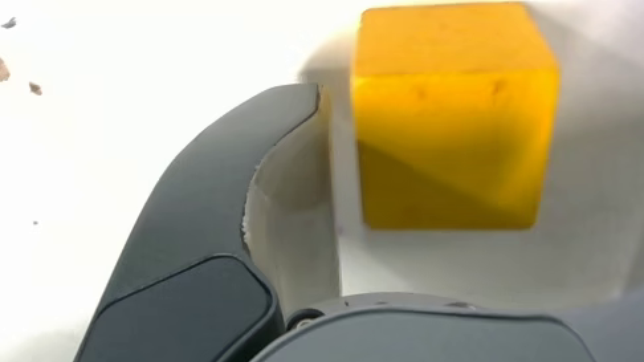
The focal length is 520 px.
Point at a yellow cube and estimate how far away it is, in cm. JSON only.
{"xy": [455, 116], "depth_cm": 9.9}
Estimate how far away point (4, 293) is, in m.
0.216
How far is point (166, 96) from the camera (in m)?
0.154
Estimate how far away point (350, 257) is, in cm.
18.2
